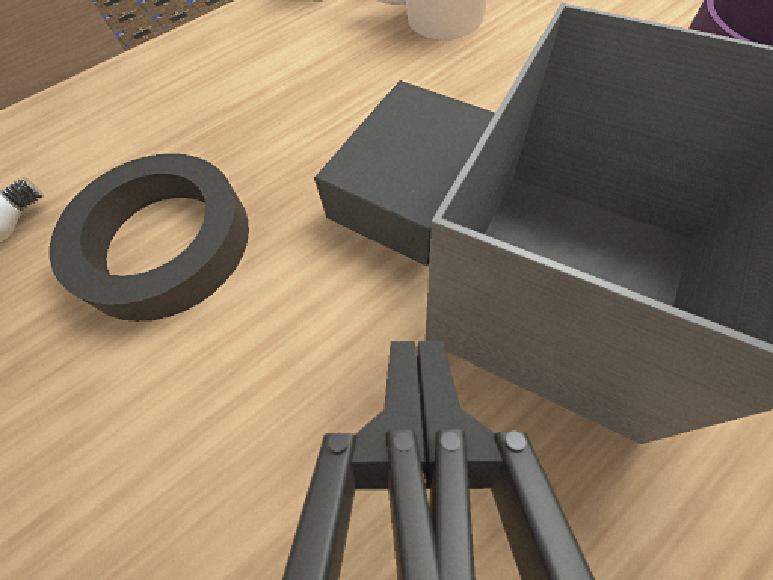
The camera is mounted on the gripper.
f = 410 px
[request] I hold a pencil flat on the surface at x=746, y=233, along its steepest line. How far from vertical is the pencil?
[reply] 0 degrees
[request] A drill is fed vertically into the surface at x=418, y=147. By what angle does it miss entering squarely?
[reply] 0 degrees
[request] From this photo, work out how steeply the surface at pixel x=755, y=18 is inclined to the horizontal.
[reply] 86 degrees
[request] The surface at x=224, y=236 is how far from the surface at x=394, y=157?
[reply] 0.11 m
